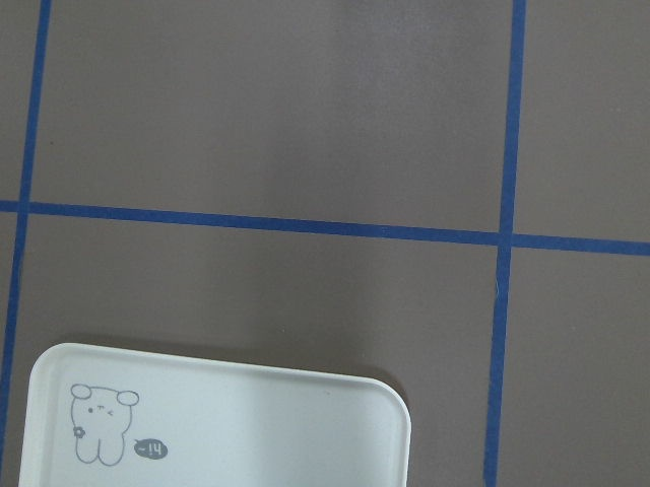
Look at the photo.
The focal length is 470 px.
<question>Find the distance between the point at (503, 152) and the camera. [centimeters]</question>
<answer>Approximately 36.4 centimeters.</answer>
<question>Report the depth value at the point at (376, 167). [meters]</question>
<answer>About 0.375 meters.</answer>
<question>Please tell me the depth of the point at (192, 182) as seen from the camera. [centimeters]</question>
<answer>Roughly 39.1 centimeters.</answer>
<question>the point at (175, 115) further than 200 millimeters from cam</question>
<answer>Yes</answer>
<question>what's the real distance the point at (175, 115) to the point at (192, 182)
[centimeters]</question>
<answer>Close to 5.9 centimeters.</answer>
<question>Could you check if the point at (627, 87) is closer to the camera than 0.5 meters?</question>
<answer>Yes</answer>
